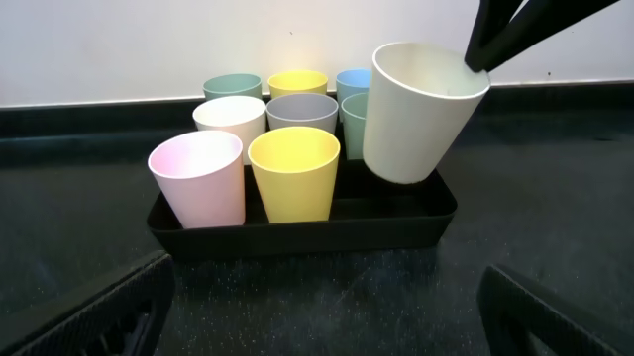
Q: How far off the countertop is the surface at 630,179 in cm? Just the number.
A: 0.0
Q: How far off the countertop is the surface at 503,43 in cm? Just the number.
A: 17.8
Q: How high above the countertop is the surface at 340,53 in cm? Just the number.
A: 10.2
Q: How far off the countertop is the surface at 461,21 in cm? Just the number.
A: 14.1
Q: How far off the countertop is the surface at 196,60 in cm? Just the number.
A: 10.2
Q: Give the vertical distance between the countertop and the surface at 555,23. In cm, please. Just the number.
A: 19.1
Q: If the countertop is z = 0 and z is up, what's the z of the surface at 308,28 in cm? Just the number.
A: 13.8
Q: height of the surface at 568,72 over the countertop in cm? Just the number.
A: 6.2
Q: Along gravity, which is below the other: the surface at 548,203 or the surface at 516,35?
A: surface at 548,203
